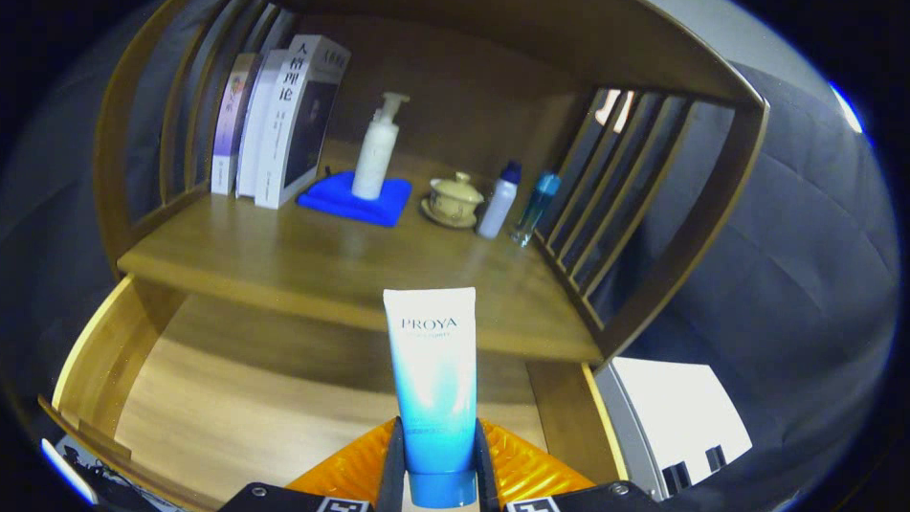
To bring the camera into contact with one of the cup or the blue tube, which needs less travel?

the blue tube

Would a person facing the camera need to reach to their left to get the open drawer seen at <219, 411>?

no

Relative to the blue tube, does the cup belong to the foreground or the background of the shot?

the background

Viewed upside down, would the blue tube look higher in the photo than the cup?

yes

